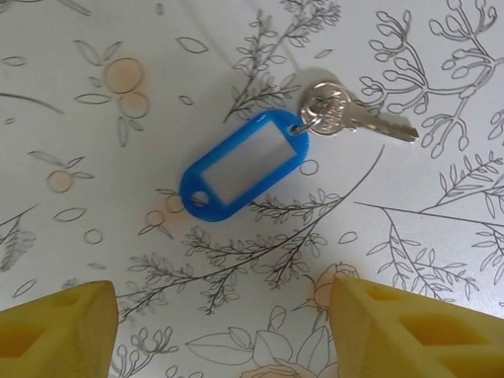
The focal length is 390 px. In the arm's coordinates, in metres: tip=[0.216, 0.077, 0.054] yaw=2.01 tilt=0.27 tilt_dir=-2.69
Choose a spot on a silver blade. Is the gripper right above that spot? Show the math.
Silver blade: pixel (365, 117)
Spot straight below the gripper: (223, 232)
Gap right in the picture ≈ 0.047 m
Gap up in the picture ≈ 0.040 m
Picture right, in the arm's axes = (cos(yaw), sin(yaw)) = (cos(2.01), sin(2.01)) = (-0.425, 0.905)
Picture up, in the arm's axes = (-sin(yaw), cos(yaw)) = (-0.905, -0.425)
Move = gap right × picture right + gap up × picture up = 0.047 × (-0.425, 0.905) + 0.040 × (-0.905, -0.425) = (-0.056, 0.026) m
New position = tip + move = (0.216, 0.077) + (-0.056, 0.026) = (0.160, 0.103) m
Length of the move = √((-0.056)² + 0.026²) = 0.062 m
Lined up (within 0.02 m)? 0.062 ≥ 0.02, so no
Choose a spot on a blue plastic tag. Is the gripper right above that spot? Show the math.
Blue plastic tag: pixel (245, 162)
Spot straight below the gripper: (223, 232)
Gap right in the picture ≈ 0.007 m
Gap up in the picture ≈ 0.025 m
Picture right, in the arm's axes = (cos(yaw), sin(yaw)) = (cos(2.01), sin(2.01)) = (-0.425, 0.905)
Picture up, in the arm's axes = (-sin(yaw), cos(yaw)) = (-0.905, -0.425)
Move = gap right × picture right + gap up × picture up = 0.007 × (-0.425, 0.905) + 0.025 × (-0.905, -0.425) = (-0.026, -0.004) m
New position = tip + move = (0.216, 0.077) + (-0.026, -0.004) = (0.190, 0.073) m
Length of the move = √((-0.026)² + (-0.004)²) = 0.026 m
Lined up (within 0.02 m)? 0.026 ≥ 0.02, so no
